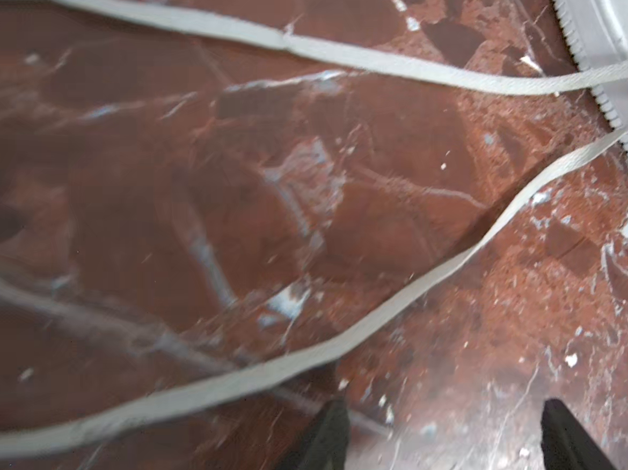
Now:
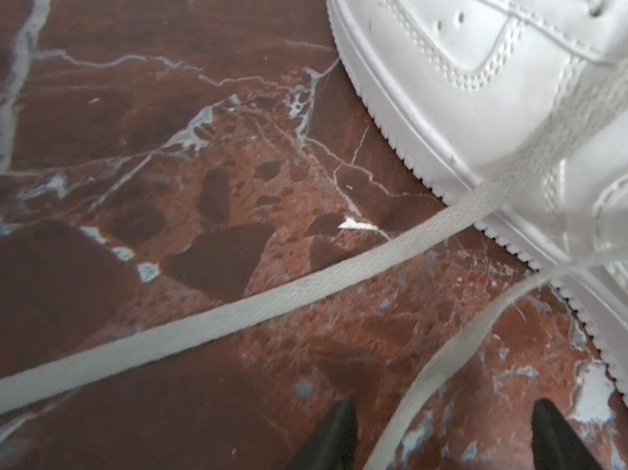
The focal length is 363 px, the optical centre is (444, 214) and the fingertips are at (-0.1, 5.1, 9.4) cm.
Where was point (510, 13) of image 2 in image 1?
out of view
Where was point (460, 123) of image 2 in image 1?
out of view
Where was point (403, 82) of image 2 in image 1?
out of view
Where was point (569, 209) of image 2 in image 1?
out of view
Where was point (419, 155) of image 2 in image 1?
[589, 33]
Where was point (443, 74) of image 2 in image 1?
out of view
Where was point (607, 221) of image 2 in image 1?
out of view
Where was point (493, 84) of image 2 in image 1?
out of view
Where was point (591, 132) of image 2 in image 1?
out of view
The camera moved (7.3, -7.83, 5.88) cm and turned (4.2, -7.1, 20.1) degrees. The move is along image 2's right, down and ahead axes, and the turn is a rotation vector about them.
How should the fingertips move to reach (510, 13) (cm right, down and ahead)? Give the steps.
Same point in image 1: out of view, so can't triangulate
Depth: about 8.4 cm
Right of the camera: about 1.5 cm
Down from the camera: about -4.4 cm
From the fingertips = (right, down, depth) - fingertips = (1.5, -4.4, 8.4) - (-0.1, 5.1, 9.4) = (1.6, -9.5, -1.0) cm
If I closed now, would that point be between the fingertips? no
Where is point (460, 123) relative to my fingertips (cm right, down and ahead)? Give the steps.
Same point in image 1: out of view, so can't triangulate
Depth: about 10.3 cm
Right of the camera: about 0.5 cm
Down from the camera: about -2.4 cm
From the fingertips = (right, down, depth) - fingertips = (0.5, -2.4, 10.3) - (-0.1, 5.1, 9.4) = (0.6, -7.5, 0.9) cm
If I closed now, would that point be between the fingertips? no
